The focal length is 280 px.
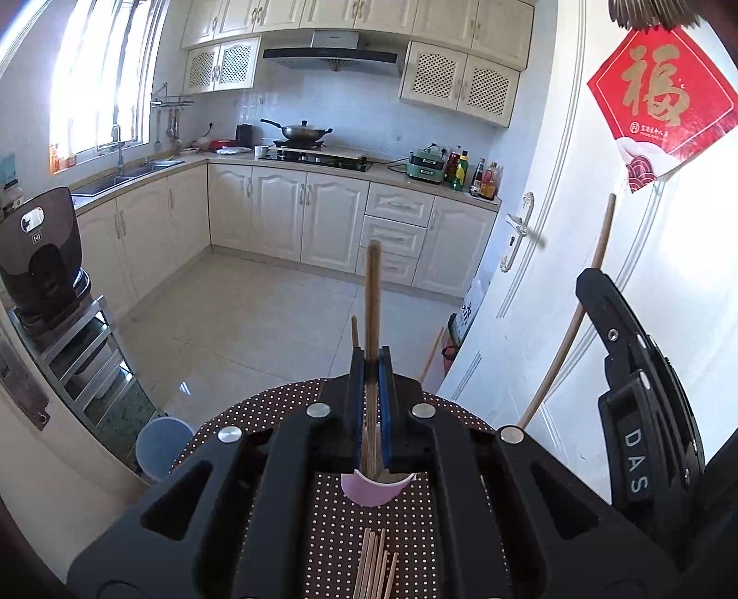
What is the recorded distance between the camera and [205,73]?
4.809 feet

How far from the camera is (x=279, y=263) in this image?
6.451ft

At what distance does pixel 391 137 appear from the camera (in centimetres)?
190.1

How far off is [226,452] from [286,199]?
72.15 inches

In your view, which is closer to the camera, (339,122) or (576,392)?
(576,392)

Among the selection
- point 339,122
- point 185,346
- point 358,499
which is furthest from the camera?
point 339,122

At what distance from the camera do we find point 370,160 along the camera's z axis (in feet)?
6.54

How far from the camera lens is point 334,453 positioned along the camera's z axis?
2.60 inches

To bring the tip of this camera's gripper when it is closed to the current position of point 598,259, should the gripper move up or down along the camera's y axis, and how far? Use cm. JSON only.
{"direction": "up", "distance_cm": 4.8}

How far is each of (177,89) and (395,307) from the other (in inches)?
95.08

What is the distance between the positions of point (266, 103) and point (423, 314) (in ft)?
6.55

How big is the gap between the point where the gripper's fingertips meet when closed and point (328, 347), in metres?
1.35

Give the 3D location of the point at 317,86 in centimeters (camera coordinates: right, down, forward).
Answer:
(-39.9, -147.9, 173.3)

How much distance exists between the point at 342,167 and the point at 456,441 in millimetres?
1812

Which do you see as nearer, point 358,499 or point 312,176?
point 358,499

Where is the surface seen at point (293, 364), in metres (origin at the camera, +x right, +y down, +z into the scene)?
(-0.371, 0.379, 1.292)

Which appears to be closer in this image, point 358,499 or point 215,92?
point 358,499

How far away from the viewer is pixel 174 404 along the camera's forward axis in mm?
921

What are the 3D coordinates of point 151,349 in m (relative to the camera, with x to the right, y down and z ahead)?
(-1.108, 0.331, 1.103)

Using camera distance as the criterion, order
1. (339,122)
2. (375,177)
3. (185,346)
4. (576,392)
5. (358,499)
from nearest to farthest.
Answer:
1. (358,499)
2. (576,392)
3. (185,346)
4. (375,177)
5. (339,122)

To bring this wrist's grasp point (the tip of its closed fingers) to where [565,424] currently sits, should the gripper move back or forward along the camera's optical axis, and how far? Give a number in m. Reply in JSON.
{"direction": "forward", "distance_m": 0.283}

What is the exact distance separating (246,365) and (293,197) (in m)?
1.06

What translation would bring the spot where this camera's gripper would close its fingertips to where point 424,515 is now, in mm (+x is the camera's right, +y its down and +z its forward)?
(70, 268, 147)

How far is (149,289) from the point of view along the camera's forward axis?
1349mm

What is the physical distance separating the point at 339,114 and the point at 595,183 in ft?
6.25

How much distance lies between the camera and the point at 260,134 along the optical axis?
1.95 m

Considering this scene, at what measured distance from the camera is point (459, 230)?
5.494 feet
